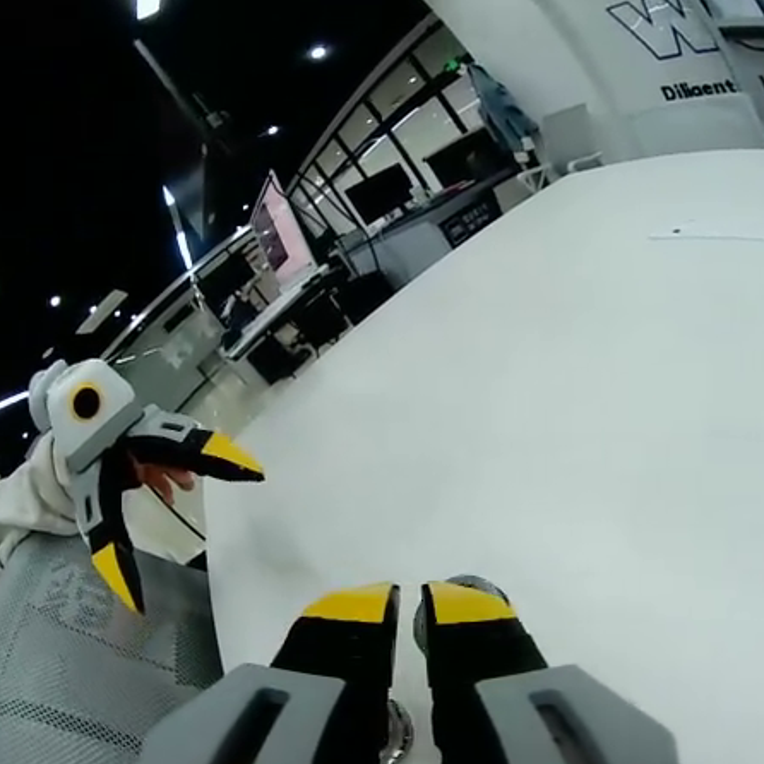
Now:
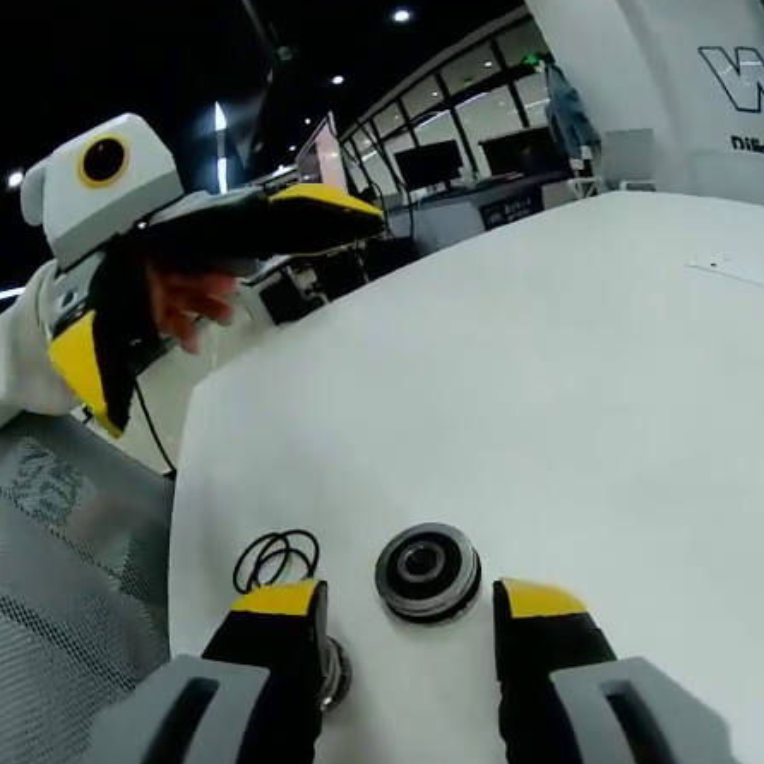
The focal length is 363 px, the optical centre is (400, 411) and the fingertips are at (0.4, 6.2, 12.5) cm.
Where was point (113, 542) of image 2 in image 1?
[158, 633]
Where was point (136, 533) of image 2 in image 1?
[179, 623]
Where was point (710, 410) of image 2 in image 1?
[699, 387]
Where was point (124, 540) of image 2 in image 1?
[168, 629]
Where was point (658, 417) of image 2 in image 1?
[649, 409]
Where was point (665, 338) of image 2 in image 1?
[642, 323]
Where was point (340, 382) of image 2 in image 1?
[342, 442]
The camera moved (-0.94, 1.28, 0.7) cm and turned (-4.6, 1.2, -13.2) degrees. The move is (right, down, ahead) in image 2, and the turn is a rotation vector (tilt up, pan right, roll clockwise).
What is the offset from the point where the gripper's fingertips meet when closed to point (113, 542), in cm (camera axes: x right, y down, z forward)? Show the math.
Same point in image 1: (158, 633)
Lens distortion: too large to triangulate
Depth by eye ≈ 21.7 cm
Right of the camera ≈ -23.9 cm
Down from the camera ≈ 10.9 cm
Offset = (right, down, depth) − fingertips = (-23.9, 10.9, 21.7) − (0.4, 6.2, 12.5) = (-24.3, 4.7, 9.2) cm
Would closing now pinch that exact spot? no
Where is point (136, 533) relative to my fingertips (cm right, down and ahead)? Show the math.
Same point in image 1: (179, 623)
Lens distortion: too large to triangulate
Depth by eye ≈ 23.9 cm
Right of the camera ≈ -22.9 cm
Down from the camera ≈ 10.5 cm
Offset = (right, down, depth) − fingertips = (-22.9, 10.5, 23.9) − (0.4, 6.2, 12.5) = (-23.3, 4.3, 11.4) cm
Would closing now pinch that exact spot? no
